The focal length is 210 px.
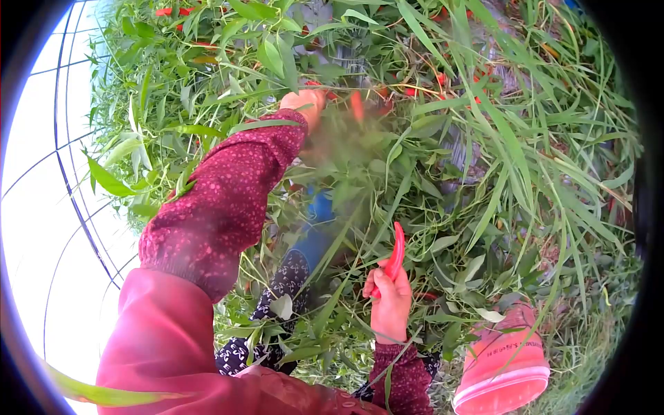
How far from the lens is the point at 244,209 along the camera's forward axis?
0.23 meters

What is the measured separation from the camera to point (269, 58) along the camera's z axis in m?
0.19

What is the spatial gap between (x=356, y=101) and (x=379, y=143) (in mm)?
92

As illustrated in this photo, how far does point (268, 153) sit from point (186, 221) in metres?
0.14

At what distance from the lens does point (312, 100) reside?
324 mm

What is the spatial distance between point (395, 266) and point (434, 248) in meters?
0.15

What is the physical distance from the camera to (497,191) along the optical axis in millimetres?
201

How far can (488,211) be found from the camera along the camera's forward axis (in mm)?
207

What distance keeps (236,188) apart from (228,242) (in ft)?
0.23

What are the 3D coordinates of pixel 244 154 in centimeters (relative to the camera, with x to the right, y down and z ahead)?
(-10.1, -6.3, 24.3)

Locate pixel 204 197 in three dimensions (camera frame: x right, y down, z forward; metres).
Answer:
(-0.118, -0.008, 0.182)

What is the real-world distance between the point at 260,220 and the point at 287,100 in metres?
0.21

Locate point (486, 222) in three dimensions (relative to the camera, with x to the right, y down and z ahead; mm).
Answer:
(200, 21, 210)

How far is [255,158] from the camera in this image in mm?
250

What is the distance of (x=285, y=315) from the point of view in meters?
0.33

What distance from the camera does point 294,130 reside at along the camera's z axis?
29.4cm

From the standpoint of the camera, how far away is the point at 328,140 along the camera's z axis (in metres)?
0.43
